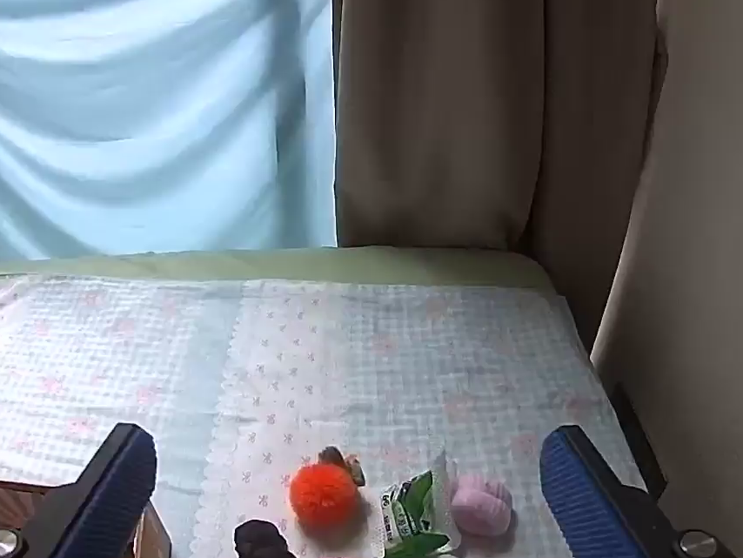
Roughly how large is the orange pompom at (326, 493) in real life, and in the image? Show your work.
True span ≈ 7.3 cm
Opposite edges: (291, 506), (355, 484)
Span in pixels = sqrt((355 - 291)^2 + (506 - 484)^2) = 68 px
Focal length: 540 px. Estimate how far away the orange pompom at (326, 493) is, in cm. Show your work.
Depth = focal length * true span / span in pixels = 540 * 7.3 / 68 = 58.0 cm
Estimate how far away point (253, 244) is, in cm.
128.5
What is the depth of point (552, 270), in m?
1.006
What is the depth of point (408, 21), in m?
0.793
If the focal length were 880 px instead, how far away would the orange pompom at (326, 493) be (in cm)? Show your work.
Depth = focal length * true span / span in pixels = 880 * 7.3 / 68 = 94.5 cm
